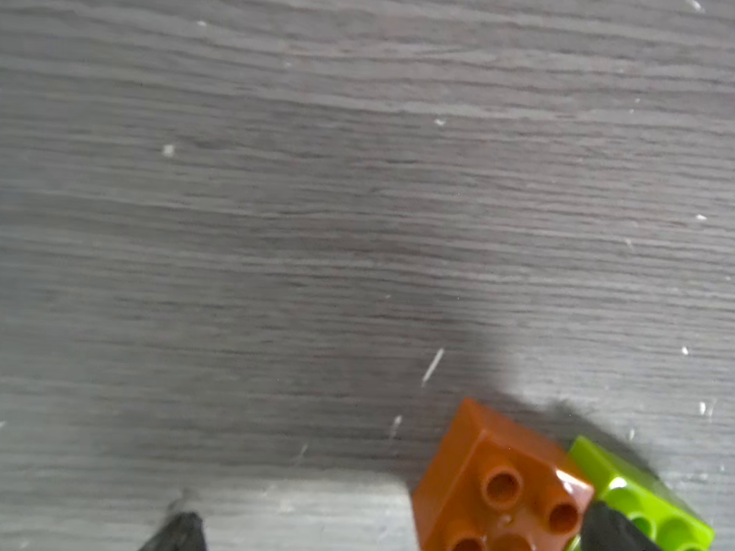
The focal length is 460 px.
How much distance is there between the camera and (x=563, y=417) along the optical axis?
121 millimetres

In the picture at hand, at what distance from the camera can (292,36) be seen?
10.7 centimetres

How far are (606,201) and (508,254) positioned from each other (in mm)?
28

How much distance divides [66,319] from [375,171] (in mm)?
80

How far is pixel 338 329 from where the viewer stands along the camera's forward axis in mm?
115

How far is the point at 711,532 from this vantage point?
0.10 metres

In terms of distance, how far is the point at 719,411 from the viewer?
122 mm

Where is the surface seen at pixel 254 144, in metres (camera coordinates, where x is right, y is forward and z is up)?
(-0.026, 0.109, 0.029)

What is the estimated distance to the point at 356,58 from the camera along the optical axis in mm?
108

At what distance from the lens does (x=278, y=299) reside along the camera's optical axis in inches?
4.48

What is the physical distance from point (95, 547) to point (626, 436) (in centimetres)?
14.2

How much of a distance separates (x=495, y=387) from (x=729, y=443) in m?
0.07

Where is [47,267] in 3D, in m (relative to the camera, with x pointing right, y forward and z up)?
(-0.074, 0.111, 0.002)

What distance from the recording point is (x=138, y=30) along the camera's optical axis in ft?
0.35

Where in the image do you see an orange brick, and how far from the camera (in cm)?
[497, 499], 9.9 cm
